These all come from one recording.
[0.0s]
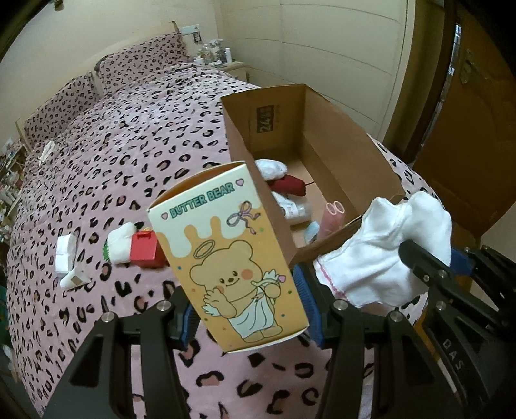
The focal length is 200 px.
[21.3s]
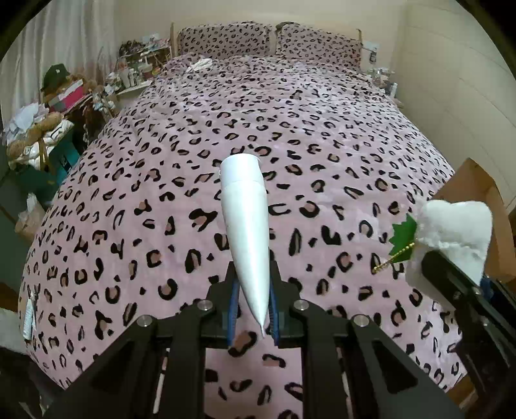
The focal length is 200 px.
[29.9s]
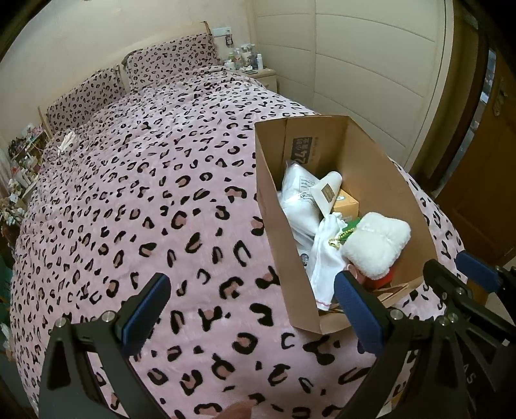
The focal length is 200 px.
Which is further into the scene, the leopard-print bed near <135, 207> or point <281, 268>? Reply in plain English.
Of the leopard-print bed near <135, 207> and point <281, 268>, the more distant from the viewpoint is the leopard-print bed near <135, 207>.
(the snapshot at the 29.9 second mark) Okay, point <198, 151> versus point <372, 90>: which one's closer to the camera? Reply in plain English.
Of point <198, 151> and point <372, 90>, the one in front from the camera's view is point <198, 151>.
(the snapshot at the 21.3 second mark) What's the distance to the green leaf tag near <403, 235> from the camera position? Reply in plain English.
Relative to the camera, the green leaf tag near <403, 235> sits at a depth of 11.6 centimeters.
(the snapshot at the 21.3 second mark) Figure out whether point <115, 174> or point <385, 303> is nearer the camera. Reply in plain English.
Of the two, point <385, 303> and point <115, 174>, the one nearest the camera is point <385, 303>.
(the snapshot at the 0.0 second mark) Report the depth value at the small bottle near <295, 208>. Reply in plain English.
In camera coordinates, the small bottle near <295, 208> has a depth of 30.4 centimeters.
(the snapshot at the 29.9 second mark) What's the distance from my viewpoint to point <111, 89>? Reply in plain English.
Seen from the camera, point <111, 89> lies at a depth of 100.1 centimeters.
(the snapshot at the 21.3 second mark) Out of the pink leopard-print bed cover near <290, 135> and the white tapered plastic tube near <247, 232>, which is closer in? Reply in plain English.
Depth-wise, of the pink leopard-print bed cover near <290, 135> and the white tapered plastic tube near <247, 232>, the nearer is the white tapered plastic tube.
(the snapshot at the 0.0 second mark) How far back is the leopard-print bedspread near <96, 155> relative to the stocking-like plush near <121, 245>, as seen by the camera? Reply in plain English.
Compared with the stocking-like plush near <121, 245>, the leopard-print bedspread near <96, 155> is farther from the lens by 23.4 centimeters.
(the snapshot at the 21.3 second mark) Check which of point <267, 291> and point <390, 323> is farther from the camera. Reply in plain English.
Out of point <267, 291> and point <390, 323>, the one further from the camera is point <390, 323>.
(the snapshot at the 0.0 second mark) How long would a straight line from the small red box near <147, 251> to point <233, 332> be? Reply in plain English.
The straight-line distance between the small red box near <147, 251> and point <233, 332> is 25.5 centimeters.
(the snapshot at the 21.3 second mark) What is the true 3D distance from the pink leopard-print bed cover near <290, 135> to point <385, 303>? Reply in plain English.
The segment joining the pink leopard-print bed cover near <290, 135> and point <385, 303> has a length of 42.2 centimeters.
